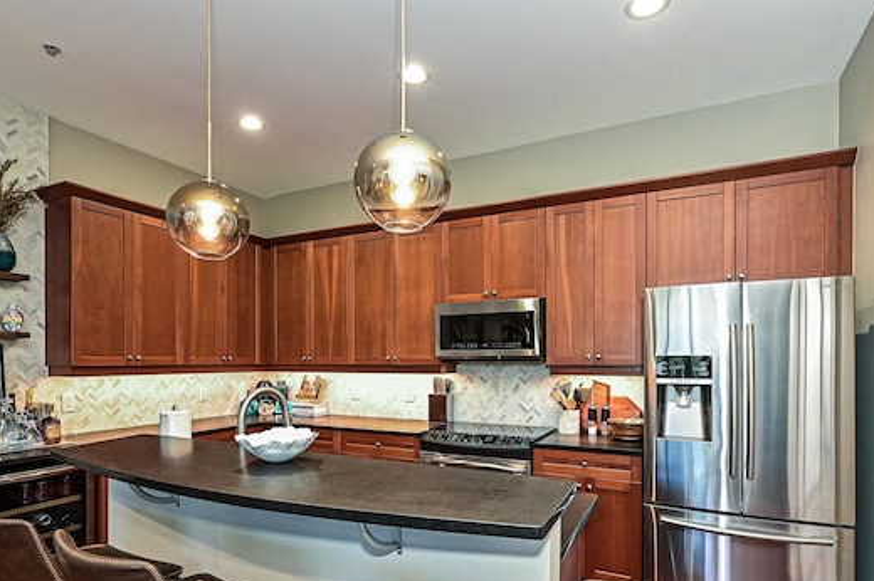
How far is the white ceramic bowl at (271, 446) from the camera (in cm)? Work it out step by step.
Endpoints: (242, 449), (318, 434)
Real size ≈ 28.3 cm
Size in the image = √((318 − 242)² + (449 − 434)²) = 77 px
Focal length ≈ 540 px
Depth = focal length × real size ÷ size in the image = 540 × 28.3 ÷ 77 = 198.5 cm
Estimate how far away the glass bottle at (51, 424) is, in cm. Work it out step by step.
Endpoints: (50, 403), (50, 445)
Real size ≈ 27.1 cm
Size in the image = 445 − 403 = 42 px
Depth = focal length × real size ÷ size in the image = 540 × 27.1 ÷ 42 = 348.4 cm
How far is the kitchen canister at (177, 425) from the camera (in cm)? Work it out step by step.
Endpoints: (159, 423), (191, 423)
Real size ≈ 17.3 cm
Size in the image = 191 − 159 = 32 px
Depth = focal length × real size ÷ size in the image = 540 × 17.3 ÷ 32 = 291.9 cm
